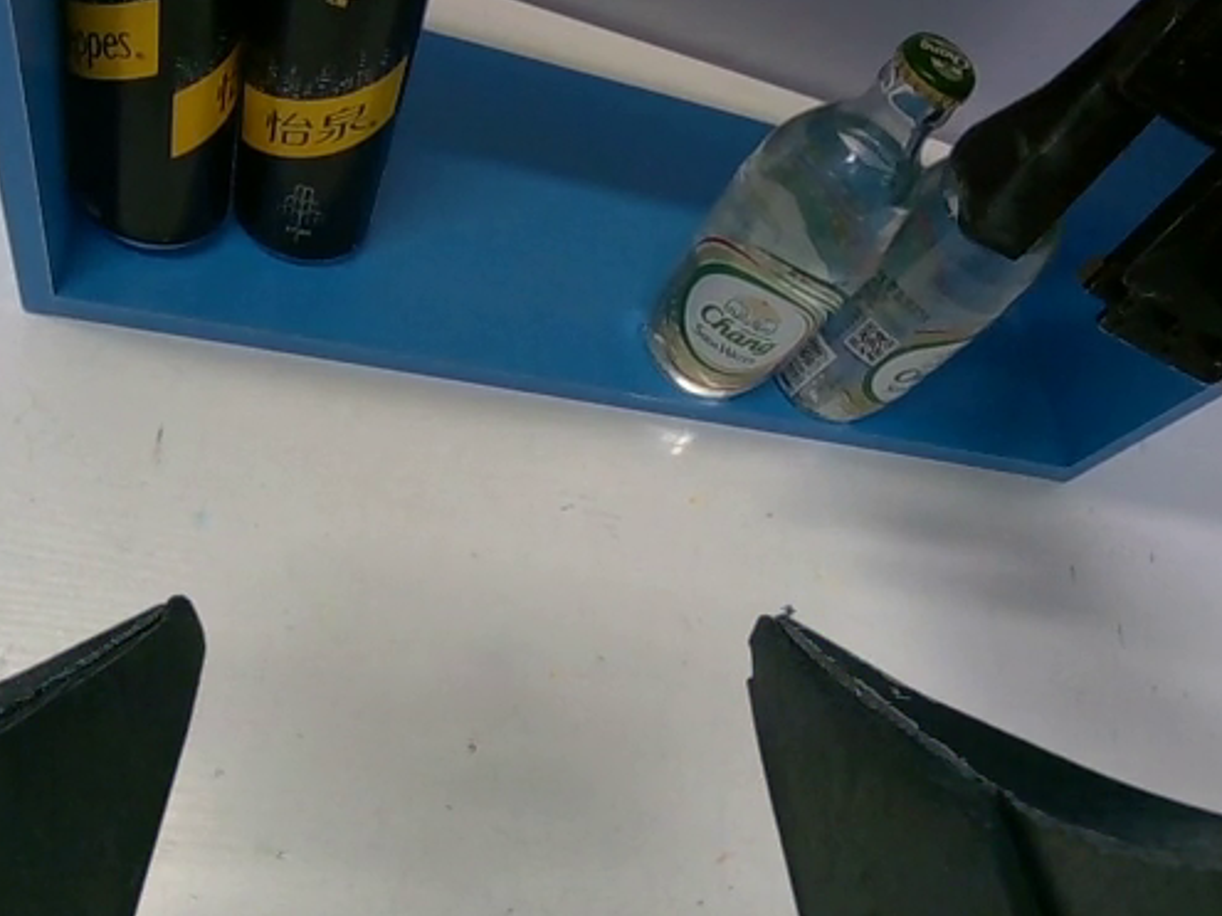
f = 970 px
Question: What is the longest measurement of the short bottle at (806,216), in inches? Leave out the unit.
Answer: 6.4

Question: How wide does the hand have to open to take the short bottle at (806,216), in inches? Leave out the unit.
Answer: 2.4

